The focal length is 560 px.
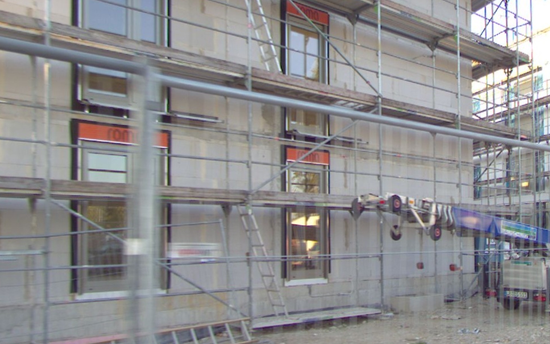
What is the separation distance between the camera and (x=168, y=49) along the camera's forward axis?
1740mm

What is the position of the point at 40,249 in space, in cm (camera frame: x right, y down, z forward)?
(-334, 108, 838)

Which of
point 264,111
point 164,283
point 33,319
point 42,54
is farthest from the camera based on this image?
point 264,111

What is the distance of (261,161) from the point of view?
1093cm

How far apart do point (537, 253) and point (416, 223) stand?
3643 millimetres

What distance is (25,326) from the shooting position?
830 cm

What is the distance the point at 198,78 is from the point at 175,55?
0.29 meters

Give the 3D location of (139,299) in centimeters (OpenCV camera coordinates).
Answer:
(-220, 201, 933)

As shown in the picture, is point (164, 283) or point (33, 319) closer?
point (33, 319)

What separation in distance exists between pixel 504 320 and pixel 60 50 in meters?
10.1

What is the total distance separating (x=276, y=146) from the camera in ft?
36.9

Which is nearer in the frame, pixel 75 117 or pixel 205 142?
pixel 75 117

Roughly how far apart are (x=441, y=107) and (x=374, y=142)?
1.67 meters

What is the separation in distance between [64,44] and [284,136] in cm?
965

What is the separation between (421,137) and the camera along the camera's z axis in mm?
13735

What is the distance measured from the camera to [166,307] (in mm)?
9584

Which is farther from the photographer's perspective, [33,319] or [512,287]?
[512,287]

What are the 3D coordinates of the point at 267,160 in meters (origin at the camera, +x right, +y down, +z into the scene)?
(-0.13, -0.21, 11.06)

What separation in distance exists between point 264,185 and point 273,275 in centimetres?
167

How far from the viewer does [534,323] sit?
31.1 ft

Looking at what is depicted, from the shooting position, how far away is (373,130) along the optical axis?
12.8m

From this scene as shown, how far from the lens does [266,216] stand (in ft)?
36.0

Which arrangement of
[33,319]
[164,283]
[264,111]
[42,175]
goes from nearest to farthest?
[33,319]
[42,175]
[164,283]
[264,111]
